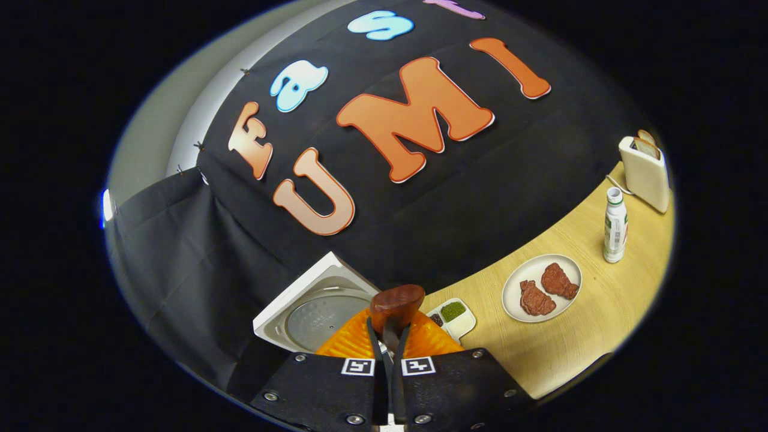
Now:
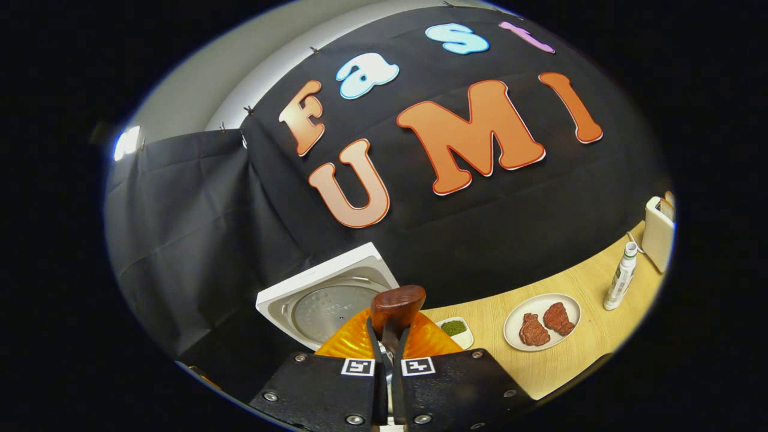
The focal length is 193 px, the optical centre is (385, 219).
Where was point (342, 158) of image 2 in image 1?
[296, 172]
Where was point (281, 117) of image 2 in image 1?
[230, 146]
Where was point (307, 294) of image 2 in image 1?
[291, 312]
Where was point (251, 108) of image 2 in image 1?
[201, 143]
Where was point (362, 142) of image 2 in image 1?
[310, 151]
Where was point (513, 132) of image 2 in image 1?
[456, 103]
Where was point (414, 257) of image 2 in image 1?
[395, 248]
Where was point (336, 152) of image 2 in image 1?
[290, 166]
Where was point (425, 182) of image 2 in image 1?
[380, 174]
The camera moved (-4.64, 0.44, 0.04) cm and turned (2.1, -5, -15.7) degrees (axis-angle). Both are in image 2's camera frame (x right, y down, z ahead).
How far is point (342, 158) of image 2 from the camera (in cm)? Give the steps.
Match in image 1: (296, 172)
Lens distortion: too large to triangulate
Depth ≈ 64.6 cm
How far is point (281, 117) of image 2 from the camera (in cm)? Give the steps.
Match in image 1: (230, 146)
Lens distortion: too large to triangulate
Depth ≈ 69.9 cm
